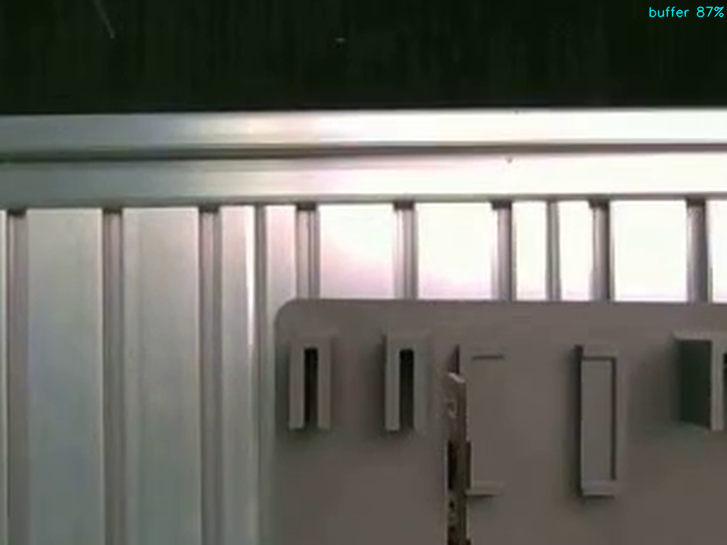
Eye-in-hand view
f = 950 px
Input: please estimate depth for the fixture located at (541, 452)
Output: approx. 0.369 metres
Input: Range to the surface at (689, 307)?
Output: approx. 0.372 metres
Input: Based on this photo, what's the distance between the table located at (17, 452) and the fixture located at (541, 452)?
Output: approx. 0.209 metres
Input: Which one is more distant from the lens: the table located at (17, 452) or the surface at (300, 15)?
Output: the surface at (300, 15)
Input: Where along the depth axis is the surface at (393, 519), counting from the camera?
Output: approx. 0.369 metres
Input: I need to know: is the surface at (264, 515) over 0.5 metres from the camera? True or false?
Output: false
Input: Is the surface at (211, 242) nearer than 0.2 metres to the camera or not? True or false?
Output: false
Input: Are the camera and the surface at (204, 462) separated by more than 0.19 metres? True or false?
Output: true
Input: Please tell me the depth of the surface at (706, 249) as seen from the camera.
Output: approx. 0.379 metres
